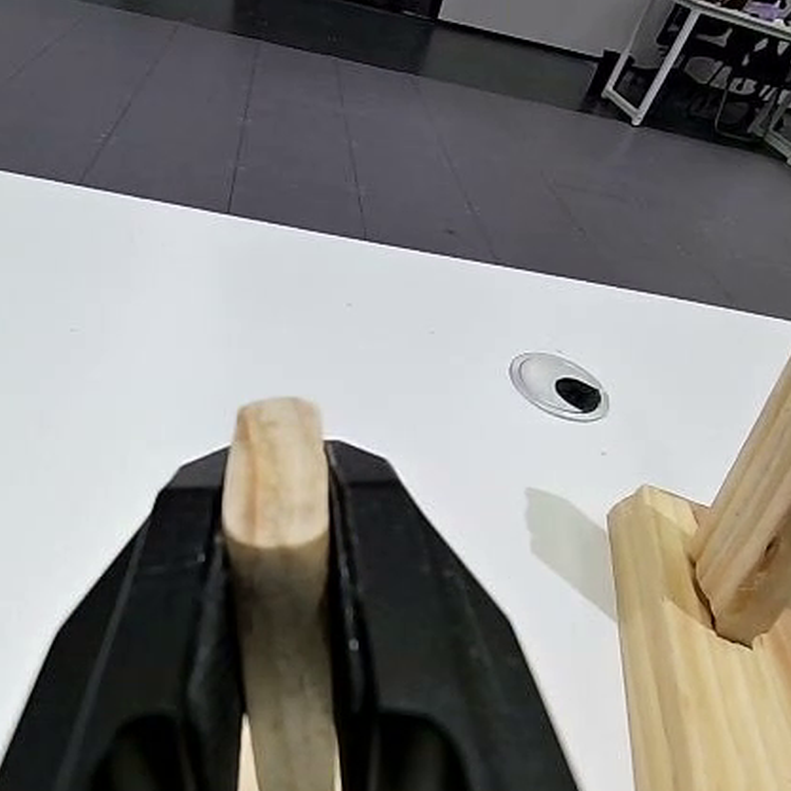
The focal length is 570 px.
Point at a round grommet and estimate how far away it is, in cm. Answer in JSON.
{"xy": [558, 386], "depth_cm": 33.9}
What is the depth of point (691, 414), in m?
0.343
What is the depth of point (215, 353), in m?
0.304
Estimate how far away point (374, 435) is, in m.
0.282
